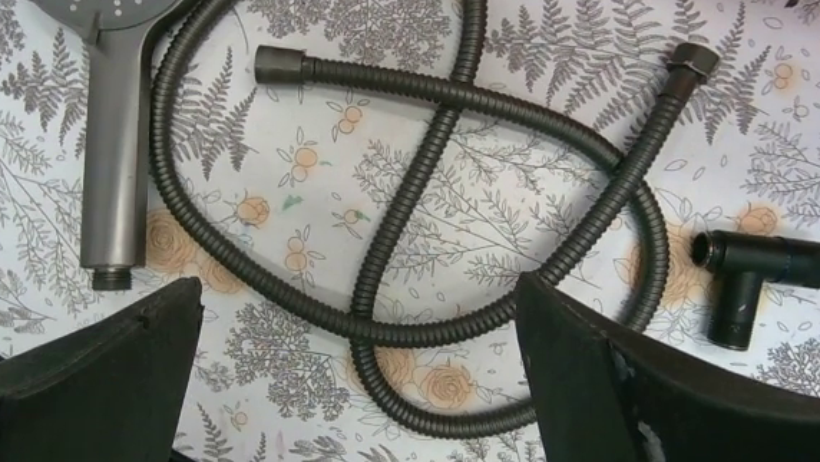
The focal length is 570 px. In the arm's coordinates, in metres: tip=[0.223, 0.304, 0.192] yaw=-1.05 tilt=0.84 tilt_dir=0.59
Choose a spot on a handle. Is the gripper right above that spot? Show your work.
Handle: pixel (112, 248)
Going straight down, the gripper lands at: (385, 241)
Error right in the picture ≈ -0.137 m
Error up in the picture ≈ -0.001 m
Picture right, in the arm's axes = (cos(yaw), sin(yaw)) = (cos(-1.05), sin(-1.05)) = (0.498, -0.867)
Picture up, in the arm's axes = (-sin(yaw), cos(yaw)) = (0.867, 0.498)
Move = error right × picture right + error up × picture up = -0.137 × (0.498, -0.867) + (-0.001) × (0.867, 0.498) = (-0.069, 0.118) m
New position = tip + move = (0.223, 0.304) + (-0.069, 0.118) = (0.154, 0.422) m
Length of the move = √((-0.069)² + 0.118²) = 0.137 m
Lined up (within 0.02 m)? 0.137 ≥ 0.02, so no
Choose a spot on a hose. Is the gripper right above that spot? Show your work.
Hose: pixel (274, 65)
Going straight down, the gripper lands at: (385, 241)
Error right in the picture ≈ -0.060 m
Error up in the picture ≈ 0.097 m
Picture right, in the arm's axes = (cos(yaw), sin(yaw)) = (cos(-1.05), sin(-1.05)) = (0.498, -0.867)
Picture up, in the arm's axes = (-sin(yaw), cos(yaw)) = (0.867, 0.498)
Move = error right × picture right + error up × picture up = -0.060 × (0.498, -0.867) + 0.097 × (0.867, 0.498) = (0.054, 0.100) m
New position = tip + move = (0.223, 0.304) + (0.054, 0.100) = (0.277, 0.404) m
Length of the move = √(0.054² + 0.100²) = 0.114 m
Lined up (within 0.02 m)? 0.114 ≥ 0.02, so no
